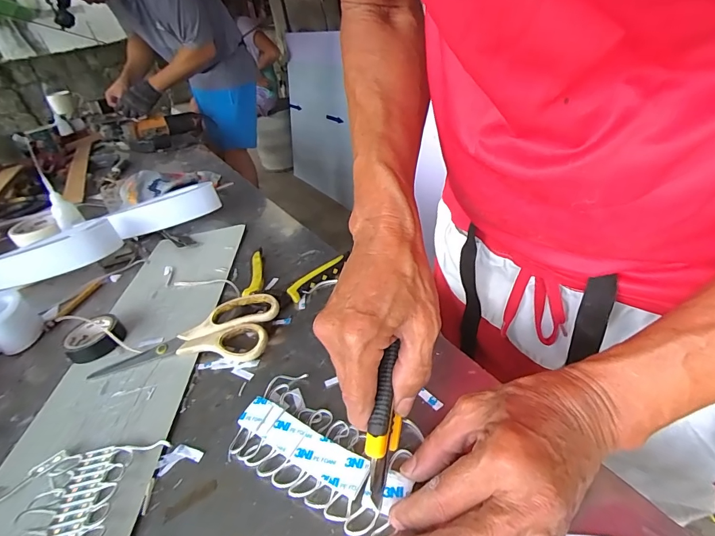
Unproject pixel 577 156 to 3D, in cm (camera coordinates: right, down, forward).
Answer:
(12.6, -6.4, 22.0)

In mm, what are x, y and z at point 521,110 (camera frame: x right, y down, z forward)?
(89, -86, 210)

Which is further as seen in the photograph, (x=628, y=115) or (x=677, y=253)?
(x=677, y=253)

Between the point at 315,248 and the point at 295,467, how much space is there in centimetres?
30.7

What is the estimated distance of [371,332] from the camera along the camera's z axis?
23.9 centimetres

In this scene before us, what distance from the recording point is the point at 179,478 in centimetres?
30.8

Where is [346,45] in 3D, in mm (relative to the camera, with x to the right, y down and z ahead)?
(-9, -198, 351)

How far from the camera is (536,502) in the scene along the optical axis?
19.2 centimetres

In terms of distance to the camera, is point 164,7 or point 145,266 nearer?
point 145,266

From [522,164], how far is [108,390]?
1.347ft

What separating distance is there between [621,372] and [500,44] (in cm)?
19.8

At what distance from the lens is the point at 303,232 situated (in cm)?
59.6

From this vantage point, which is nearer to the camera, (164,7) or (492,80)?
(492,80)

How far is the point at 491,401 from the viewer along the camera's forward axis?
0.806ft

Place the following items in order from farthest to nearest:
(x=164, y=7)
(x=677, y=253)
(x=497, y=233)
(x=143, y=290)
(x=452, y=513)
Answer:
(x=164, y=7)
(x=143, y=290)
(x=497, y=233)
(x=677, y=253)
(x=452, y=513)

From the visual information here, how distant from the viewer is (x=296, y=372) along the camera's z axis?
370 millimetres

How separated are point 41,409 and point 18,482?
7.9 centimetres

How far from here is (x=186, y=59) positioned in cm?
152.2

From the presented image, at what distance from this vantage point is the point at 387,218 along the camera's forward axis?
0.278 m

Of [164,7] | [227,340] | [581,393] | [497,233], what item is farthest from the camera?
[164,7]

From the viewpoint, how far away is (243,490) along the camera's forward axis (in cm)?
29.0

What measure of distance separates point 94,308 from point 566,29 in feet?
1.867

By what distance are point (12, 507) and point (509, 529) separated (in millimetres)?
351
